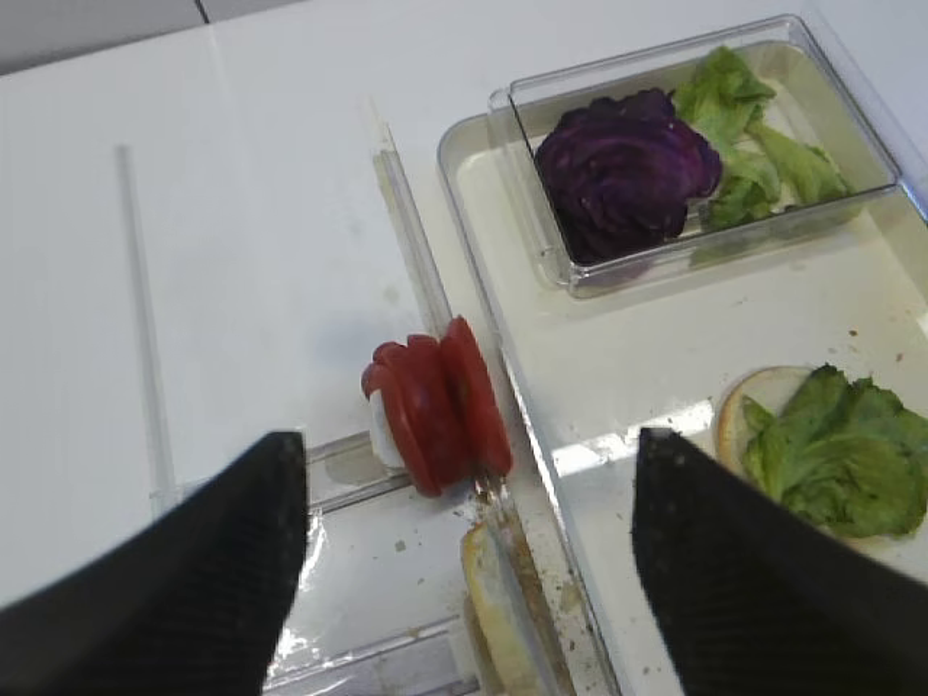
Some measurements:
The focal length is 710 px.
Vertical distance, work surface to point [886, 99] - 0.0 centimeters
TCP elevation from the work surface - 25.9 centimeters
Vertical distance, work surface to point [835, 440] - 4.1 centimeters
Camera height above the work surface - 38.1 centimeters
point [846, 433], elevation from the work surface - 3.9 centimeters
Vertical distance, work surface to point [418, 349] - 4.8 centimeters
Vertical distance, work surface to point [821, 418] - 4.0 centimeters
